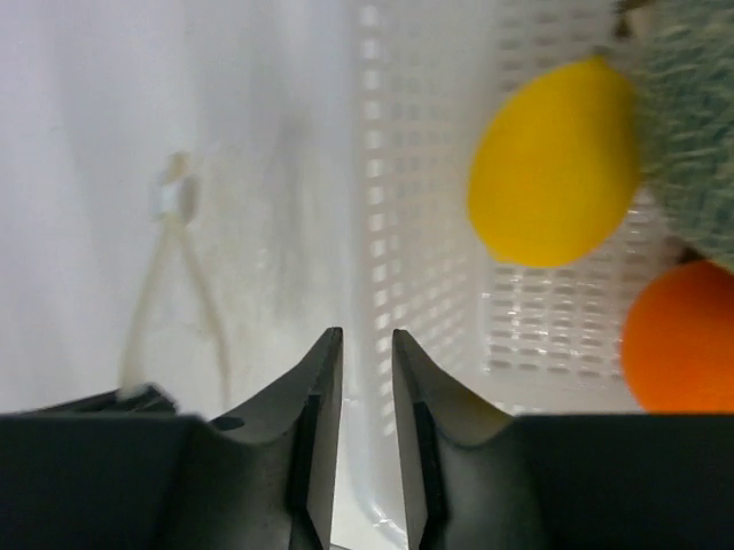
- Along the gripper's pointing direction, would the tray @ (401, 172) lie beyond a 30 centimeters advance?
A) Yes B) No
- B) No
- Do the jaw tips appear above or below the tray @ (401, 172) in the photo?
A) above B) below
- B) below
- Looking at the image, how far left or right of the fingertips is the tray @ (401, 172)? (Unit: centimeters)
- Right by 2.0 centimeters.
